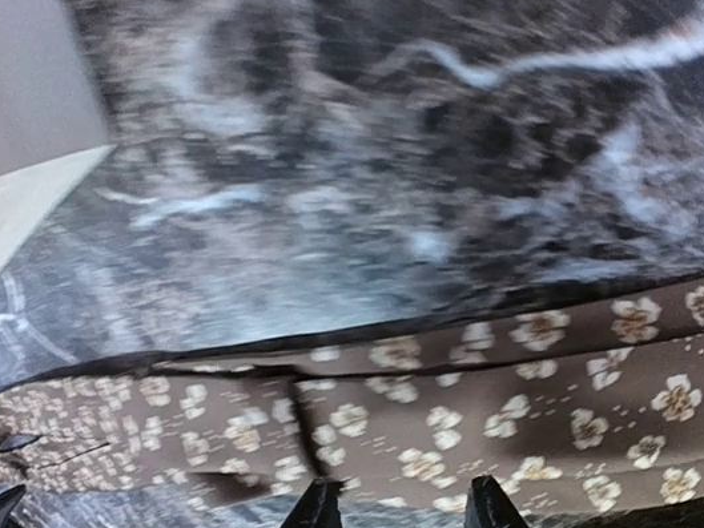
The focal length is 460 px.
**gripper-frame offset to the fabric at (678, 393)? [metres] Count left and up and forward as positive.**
[-0.059, 0.027, 0.001]

